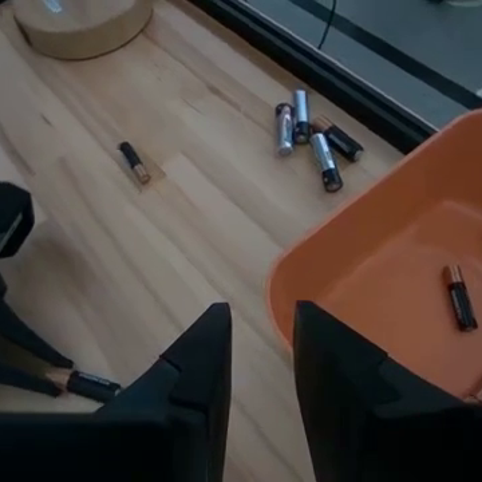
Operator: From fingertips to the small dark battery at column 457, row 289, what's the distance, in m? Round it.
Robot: 0.23 meters
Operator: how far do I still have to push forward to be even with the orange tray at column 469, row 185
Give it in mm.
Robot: 200 millimeters
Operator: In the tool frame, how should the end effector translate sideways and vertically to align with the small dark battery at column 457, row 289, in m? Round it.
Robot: 0.15 meters to the right and 0.07 meters down
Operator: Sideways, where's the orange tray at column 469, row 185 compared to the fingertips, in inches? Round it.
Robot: 7 inches to the right
